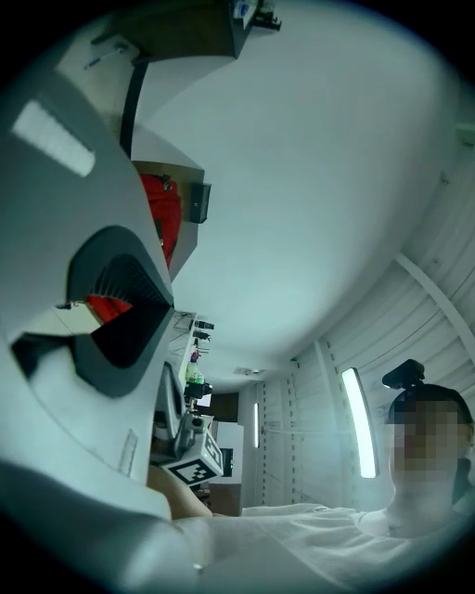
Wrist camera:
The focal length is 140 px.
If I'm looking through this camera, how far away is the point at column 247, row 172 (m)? 0.73
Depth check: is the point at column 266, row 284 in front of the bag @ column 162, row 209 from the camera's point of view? no
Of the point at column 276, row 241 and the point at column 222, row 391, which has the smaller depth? point at column 276, row 241
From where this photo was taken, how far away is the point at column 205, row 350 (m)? 2.42
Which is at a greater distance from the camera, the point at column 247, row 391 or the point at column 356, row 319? point at column 247, row 391
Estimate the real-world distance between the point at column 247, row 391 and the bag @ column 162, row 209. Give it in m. 5.61
